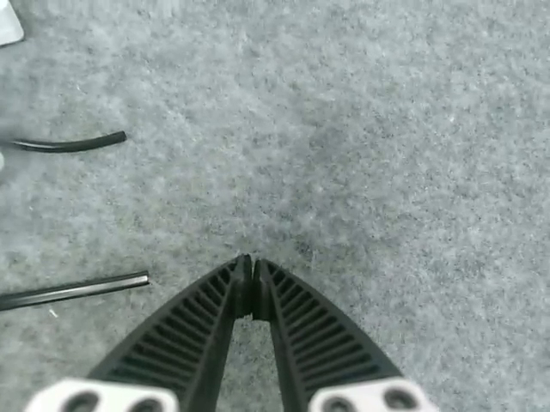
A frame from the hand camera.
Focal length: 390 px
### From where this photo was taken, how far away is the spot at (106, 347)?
5.7 inches

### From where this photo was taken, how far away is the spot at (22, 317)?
5.5 inches

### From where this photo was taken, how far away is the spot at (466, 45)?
9.1 inches

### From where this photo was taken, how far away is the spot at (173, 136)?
6.7 inches

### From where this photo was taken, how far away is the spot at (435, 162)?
8.1 inches

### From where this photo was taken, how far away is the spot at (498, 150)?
8.6 inches

